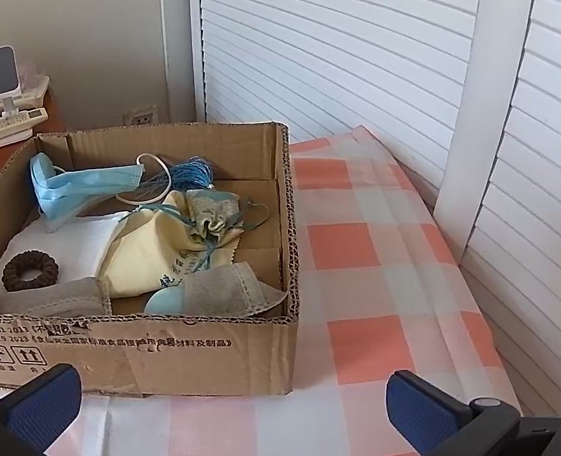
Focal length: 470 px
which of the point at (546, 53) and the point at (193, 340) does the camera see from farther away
the point at (546, 53)
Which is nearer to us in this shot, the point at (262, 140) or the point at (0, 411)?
the point at (0, 411)
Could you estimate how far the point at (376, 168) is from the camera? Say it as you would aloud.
fifty-two centimetres
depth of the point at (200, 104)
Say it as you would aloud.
one hundred nine centimetres
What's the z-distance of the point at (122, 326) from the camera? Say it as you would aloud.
twenty-four centimetres
